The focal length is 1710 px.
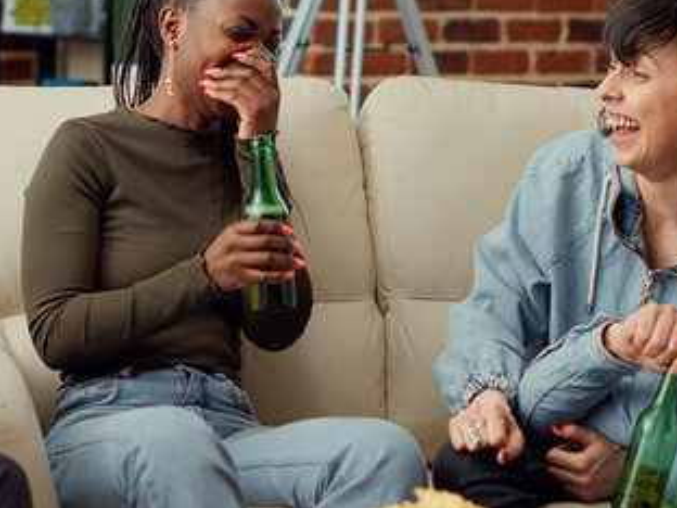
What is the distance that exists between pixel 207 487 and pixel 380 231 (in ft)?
2.74

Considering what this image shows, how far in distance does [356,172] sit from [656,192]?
525 millimetres

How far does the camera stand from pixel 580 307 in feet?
8.00

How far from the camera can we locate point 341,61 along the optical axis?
3967 mm

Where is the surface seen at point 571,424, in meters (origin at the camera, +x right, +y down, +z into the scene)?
(0.31, 0.23, 2.33)

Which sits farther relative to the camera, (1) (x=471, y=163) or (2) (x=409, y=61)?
(2) (x=409, y=61)

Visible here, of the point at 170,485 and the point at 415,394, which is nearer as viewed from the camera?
the point at 170,485

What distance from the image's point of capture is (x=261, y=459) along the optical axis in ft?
7.22

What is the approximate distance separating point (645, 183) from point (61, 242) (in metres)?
0.82

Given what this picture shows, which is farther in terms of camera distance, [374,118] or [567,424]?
[374,118]

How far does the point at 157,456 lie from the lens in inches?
79.8

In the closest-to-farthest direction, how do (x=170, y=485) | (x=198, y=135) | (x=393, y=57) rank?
(x=170, y=485) → (x=198, y=135) → (x=393, y=57)

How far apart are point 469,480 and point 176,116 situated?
2.18 ft

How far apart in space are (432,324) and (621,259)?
1.29 ft

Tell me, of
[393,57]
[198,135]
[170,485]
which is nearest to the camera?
[170,485]

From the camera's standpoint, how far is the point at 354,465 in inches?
83.7

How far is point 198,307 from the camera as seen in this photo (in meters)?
2.23

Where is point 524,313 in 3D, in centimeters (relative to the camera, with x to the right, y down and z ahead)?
(26, 8, 244)

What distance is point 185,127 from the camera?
2423mm

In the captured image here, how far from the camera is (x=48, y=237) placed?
2.29m

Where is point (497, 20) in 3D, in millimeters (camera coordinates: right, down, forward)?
(436, -640, 4737)

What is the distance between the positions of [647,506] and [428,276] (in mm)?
699

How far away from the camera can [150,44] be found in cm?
251
